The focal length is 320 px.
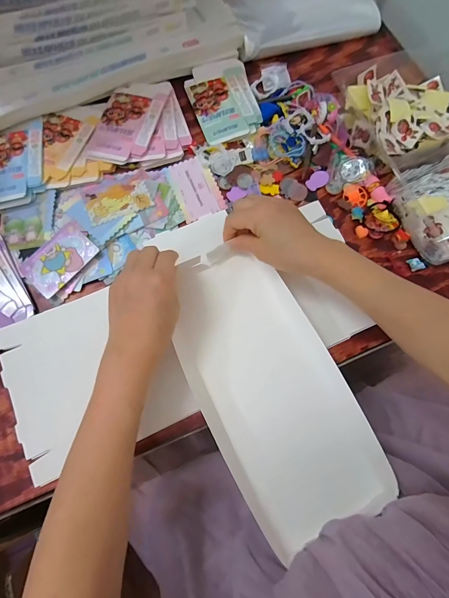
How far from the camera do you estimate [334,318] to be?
1.342ft

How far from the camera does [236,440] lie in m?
0.363

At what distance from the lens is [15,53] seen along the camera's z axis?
16.17 inches

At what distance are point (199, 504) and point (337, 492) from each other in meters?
0.180

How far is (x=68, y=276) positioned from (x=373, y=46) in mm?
622

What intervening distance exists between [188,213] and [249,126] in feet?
0.541

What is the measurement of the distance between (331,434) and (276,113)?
44.6 centimetres

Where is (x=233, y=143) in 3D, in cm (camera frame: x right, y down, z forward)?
(1.3, -23.4, 47.6)

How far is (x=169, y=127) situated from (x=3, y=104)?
235 mm

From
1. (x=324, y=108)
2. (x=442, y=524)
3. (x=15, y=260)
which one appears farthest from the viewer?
(x=324, y=108)

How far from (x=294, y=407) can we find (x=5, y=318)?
36.2cm

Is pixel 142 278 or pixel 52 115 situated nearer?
pixel 142 278

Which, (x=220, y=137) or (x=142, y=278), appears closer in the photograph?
(x=142, y=278)

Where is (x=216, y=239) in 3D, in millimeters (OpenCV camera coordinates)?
(-11, -83, 446)

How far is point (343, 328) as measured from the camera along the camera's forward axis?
40.6 cm

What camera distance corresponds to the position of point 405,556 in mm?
224

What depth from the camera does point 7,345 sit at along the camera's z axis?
0.380m

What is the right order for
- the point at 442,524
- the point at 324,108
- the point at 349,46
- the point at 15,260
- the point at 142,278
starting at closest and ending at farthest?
1. the point at 442,524
2. the point at 142,278
3. the point at 15,260
4. the point at 324,108
5. the point at 349,46

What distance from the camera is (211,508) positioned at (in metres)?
0.419

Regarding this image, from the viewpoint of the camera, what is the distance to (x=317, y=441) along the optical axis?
358 mm

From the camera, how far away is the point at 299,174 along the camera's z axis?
18.28 inches

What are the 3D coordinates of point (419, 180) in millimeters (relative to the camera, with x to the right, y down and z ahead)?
(264, -160, 435)

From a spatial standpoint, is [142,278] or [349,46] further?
[349,46]
